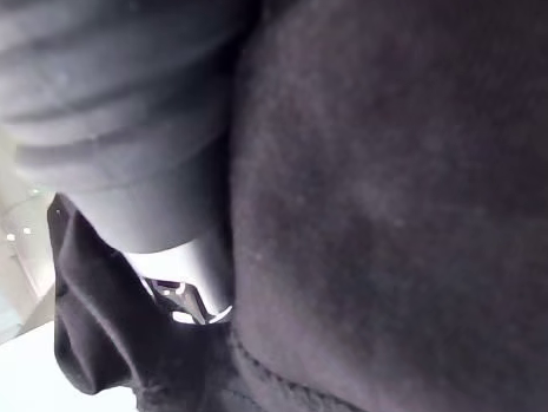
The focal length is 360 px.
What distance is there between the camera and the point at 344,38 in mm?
46

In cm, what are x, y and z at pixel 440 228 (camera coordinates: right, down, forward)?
(2.2, 0.3, 5.0)

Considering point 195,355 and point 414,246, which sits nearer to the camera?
point 414,246

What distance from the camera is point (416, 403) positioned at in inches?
2.22

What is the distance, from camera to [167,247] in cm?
6.7

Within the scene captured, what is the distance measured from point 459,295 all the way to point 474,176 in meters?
0.016

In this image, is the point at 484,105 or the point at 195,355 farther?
the point at 195,355

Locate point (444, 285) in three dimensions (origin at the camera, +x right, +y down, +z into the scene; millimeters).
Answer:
(23, 11, 52)

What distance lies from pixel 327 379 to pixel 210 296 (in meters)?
0.029

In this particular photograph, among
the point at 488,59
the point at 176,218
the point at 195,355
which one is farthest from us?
the point at 195,355

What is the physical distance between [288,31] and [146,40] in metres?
0.019

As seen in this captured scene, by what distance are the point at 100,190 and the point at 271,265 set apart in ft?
0.106

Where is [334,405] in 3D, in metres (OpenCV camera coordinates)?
(0.011, 0.038, 0.070)

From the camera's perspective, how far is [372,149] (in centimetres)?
5.0

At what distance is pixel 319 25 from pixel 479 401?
55 mm

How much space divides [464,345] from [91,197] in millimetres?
62

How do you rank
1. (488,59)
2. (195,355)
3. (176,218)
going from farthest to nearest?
(195,355), (176,218), (488,59)

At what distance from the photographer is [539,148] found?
0.043m

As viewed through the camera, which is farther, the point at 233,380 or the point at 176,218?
the point at 233,380

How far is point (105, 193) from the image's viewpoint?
0.192 feet

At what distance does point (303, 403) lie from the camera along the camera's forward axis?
0.240 ft

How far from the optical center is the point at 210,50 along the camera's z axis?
0.052 meters

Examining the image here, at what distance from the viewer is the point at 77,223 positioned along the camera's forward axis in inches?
3.01
